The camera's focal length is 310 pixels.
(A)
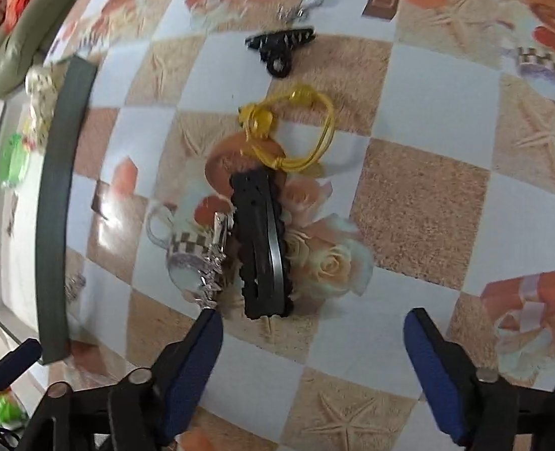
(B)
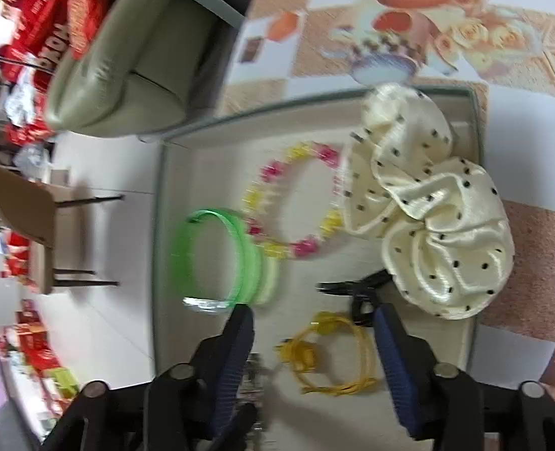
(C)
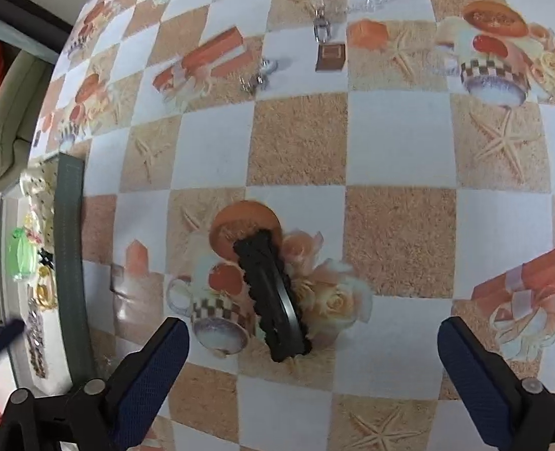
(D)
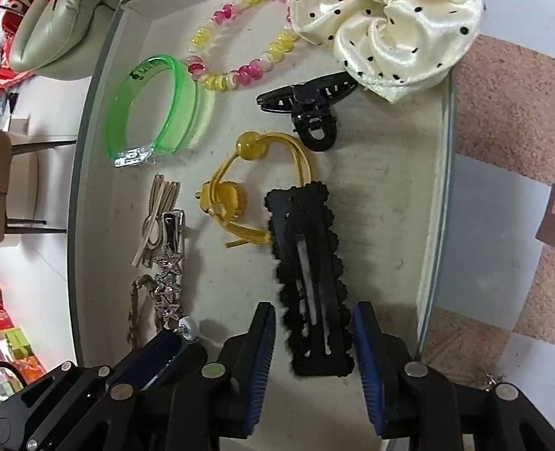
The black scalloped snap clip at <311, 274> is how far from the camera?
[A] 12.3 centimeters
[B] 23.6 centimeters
[A]
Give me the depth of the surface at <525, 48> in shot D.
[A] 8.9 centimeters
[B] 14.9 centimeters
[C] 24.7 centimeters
[A]
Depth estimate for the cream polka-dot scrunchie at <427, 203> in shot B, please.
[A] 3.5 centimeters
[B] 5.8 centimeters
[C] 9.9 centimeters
[C]
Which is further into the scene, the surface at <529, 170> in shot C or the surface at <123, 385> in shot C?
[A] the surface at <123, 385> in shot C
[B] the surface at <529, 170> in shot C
[B]
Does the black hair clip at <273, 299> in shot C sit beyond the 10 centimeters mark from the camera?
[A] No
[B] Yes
[B]
